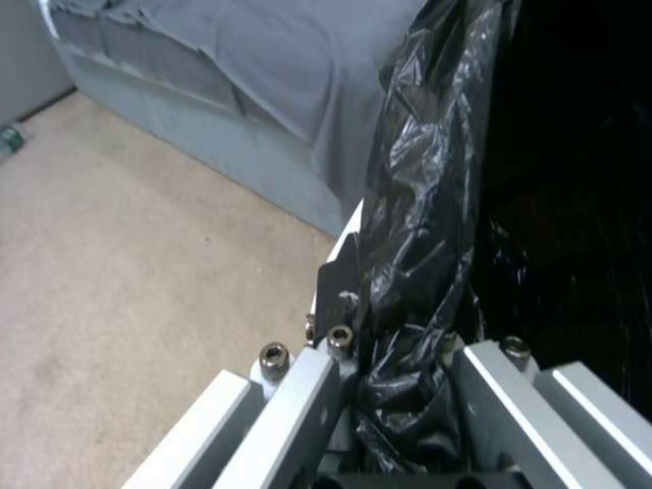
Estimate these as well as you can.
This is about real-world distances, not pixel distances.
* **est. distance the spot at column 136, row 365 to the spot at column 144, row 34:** 0.512 m
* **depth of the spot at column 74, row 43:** 0.947 m
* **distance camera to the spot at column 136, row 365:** 0.569 m
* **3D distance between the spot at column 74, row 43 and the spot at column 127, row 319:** 0.720 m
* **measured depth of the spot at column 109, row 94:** 1.108 m
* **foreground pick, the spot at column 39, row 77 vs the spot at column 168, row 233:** the spot at column 168, row 233
